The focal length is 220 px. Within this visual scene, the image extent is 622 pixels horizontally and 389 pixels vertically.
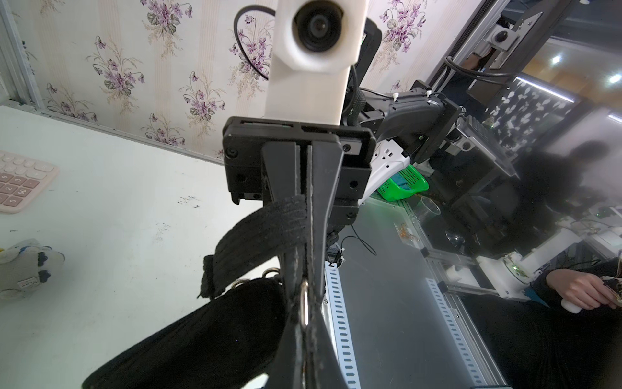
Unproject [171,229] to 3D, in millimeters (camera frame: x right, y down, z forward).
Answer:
(-294, 78, 474)

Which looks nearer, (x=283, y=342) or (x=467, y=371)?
(x=283, y=342)

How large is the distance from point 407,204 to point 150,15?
1037mm

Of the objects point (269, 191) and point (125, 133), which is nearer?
point (269, 191)

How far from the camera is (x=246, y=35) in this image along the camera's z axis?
56.0 cm

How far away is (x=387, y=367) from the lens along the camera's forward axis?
0.470 meters

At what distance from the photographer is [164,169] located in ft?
1.881

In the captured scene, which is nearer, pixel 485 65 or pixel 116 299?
pixel 116 299

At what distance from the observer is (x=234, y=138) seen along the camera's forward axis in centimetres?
13.0

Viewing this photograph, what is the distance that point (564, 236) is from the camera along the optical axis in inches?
27.12

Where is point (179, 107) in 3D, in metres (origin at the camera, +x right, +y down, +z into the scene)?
(-0.381, -0.235, 0.653)

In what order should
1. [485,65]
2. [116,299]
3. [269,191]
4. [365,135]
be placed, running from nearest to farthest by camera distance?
[269,191], [365,135], [116,299], [485,65]

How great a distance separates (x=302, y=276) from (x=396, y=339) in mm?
568

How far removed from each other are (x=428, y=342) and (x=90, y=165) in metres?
0.904

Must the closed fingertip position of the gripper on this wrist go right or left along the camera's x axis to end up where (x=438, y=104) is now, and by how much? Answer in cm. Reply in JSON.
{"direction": "right", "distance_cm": 22.5}

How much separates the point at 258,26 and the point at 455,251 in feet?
3.324

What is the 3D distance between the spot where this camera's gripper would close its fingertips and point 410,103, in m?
0.350

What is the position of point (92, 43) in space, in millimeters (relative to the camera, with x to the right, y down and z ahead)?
(-527, -340, 535)

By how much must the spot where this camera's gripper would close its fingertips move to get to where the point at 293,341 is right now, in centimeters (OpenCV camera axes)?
(-0.5, -0.5, -2.5)

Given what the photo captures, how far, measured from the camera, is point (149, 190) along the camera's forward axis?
1.691 ft

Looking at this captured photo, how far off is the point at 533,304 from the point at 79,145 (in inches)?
59.23

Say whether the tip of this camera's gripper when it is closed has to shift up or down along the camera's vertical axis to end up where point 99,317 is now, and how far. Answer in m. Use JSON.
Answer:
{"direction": "down", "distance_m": 0.132}

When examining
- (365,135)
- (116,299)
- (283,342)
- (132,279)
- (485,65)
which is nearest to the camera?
(283,342)

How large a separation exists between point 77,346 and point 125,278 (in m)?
0.098

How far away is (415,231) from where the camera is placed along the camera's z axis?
2.865ft

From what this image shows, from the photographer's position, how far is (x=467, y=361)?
0.564m

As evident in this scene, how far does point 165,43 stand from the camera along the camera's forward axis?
0.552 metres
